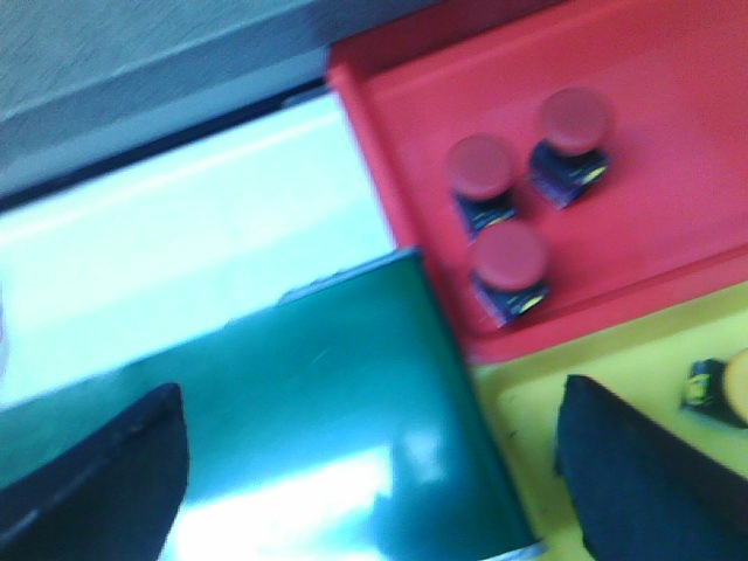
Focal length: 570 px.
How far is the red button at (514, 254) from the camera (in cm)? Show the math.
Physical size ≈ 3.6 cm
Edge pixels: (474, 265), (545, 247)
Size in the image = sqrt((545 - 474)^2 + (265 - 247)^2) = 73 px
Distance = focal length * physical size / size in the image = 570 * 3.6 / 73 = 28.1 cm
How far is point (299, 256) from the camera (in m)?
0.39
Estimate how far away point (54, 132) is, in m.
0.38
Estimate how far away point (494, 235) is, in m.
0.29
